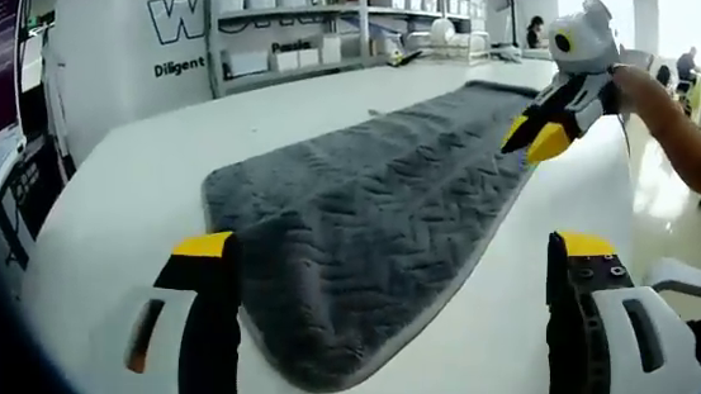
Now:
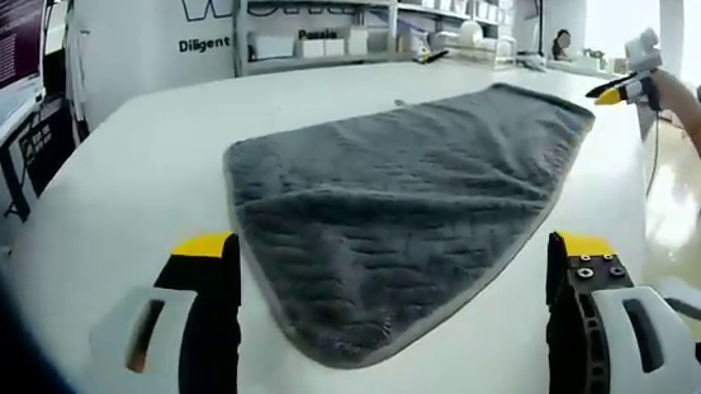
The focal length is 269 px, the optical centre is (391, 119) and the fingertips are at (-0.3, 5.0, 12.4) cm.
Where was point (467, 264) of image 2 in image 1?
[428, 278]
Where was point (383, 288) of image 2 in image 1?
[350, 313]
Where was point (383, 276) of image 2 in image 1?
[350, 300]
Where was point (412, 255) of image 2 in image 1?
[377, 275]
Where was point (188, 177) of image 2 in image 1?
[170, 212]
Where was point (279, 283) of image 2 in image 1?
[257, 315]
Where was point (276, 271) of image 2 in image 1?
[254, 304]
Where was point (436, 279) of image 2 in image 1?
[401, 297]
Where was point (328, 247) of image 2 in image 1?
[300, 275]
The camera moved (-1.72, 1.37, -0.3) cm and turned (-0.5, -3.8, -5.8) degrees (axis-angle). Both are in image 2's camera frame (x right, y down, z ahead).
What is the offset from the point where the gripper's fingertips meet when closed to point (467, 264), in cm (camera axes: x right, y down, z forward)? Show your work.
In image 1: (428, 278)
Lens distortion: too large to triangulate
Estimated depth ≈ 15.2 cm
Right of the camera ≈ 4.9 cm
Down from the camera ≈ 9.5 cm
From the fingertips = (right, down, depth) - fingertips = (4.9, 9.5, 15.2) - (-0.3, 5.0, 12.4) = (5.2, 4.5, 2.8) cm
Between the fingers? no
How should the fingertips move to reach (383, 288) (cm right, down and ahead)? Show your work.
In image 1: (350, 313)
Lens distortion: too large to triangulate
Estimated depth ≈ 13.4 cm
Right of the camera ≈ -0.5 cm
Down from the camera ≈ 9.9 cm
From the fingertips = (right, down, depth) - fingertips = (-0.5, 9.9, 13.4) - (-0.3, 5.0, 12.4) = (-0.2, 4.9, 1.0) cm
Between the fingers? no
